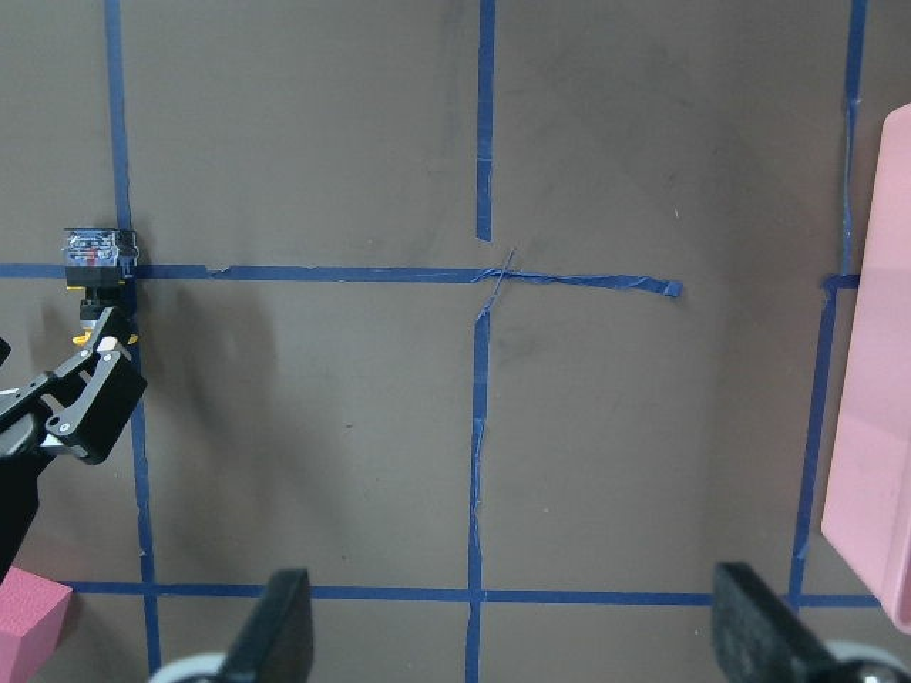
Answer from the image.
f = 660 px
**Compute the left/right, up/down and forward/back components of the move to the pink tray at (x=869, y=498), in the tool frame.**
right by 24.4 cm / down by 6.6 cm / forward by 25.0 cm

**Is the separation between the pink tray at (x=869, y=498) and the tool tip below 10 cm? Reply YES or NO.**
NO

